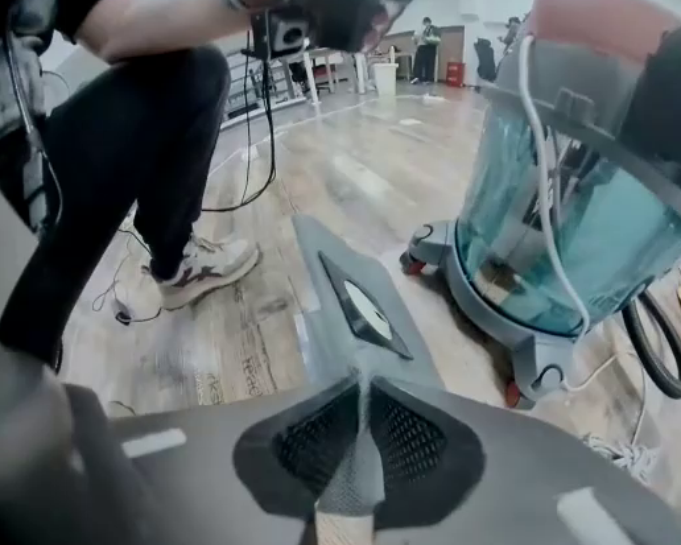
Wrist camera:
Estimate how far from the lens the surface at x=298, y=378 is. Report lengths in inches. 12.4 in
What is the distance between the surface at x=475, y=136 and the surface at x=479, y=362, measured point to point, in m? 1.241 m
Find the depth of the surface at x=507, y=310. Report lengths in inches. 8.4 in
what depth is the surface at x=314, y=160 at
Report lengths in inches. 33.2 in
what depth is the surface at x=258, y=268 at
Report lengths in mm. 488 mm
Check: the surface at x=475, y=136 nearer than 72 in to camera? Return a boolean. true
